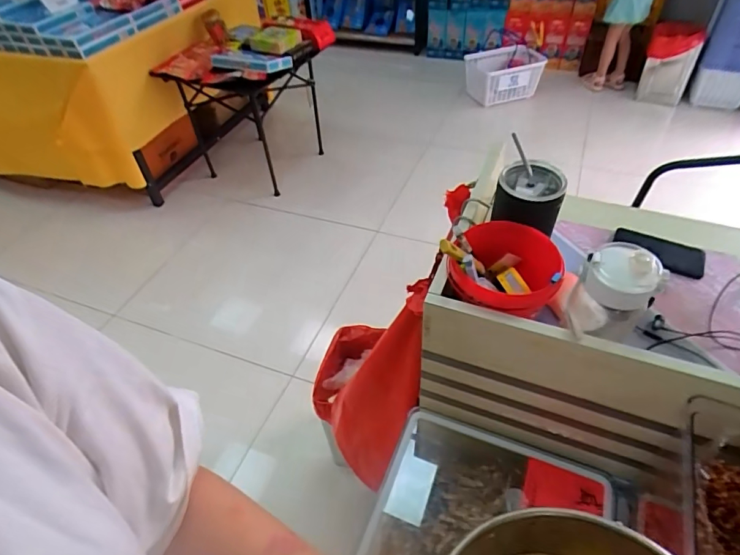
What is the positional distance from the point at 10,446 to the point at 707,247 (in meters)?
0.868

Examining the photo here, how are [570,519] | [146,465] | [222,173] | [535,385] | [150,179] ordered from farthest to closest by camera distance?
[222,173] → [150,179] → [535,385] → [146,465] → [570,519]

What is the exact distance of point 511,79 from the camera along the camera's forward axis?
8.446 ft

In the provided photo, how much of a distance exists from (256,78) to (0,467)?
1802 mm

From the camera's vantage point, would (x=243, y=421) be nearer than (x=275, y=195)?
Yes

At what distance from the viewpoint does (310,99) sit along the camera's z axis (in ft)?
7.067

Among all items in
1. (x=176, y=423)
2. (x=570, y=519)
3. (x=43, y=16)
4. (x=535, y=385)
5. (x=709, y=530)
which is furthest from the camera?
(x=43, y=16)

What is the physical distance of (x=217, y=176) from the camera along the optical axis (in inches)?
90.87

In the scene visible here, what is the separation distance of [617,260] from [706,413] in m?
0.188

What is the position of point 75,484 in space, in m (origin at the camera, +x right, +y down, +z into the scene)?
(-0.156, 0.109, 0.242)

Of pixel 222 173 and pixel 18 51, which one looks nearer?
pixel 18 51

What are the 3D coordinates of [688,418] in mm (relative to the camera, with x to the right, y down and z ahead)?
(349, 155, 503)

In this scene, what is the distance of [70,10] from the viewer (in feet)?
5.471

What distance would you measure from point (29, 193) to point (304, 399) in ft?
5.955

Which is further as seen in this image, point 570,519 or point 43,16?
point 43,16

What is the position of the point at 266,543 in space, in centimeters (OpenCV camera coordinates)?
(-8.1, 20.9, 36.0)

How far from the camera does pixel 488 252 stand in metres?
0.627

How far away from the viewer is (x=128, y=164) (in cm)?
196.8

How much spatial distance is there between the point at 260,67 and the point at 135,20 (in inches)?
18.88

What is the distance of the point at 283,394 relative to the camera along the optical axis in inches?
59.59

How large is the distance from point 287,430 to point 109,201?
162.7 cm

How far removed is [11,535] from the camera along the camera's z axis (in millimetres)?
198

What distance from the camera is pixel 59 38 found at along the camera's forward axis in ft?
5.178
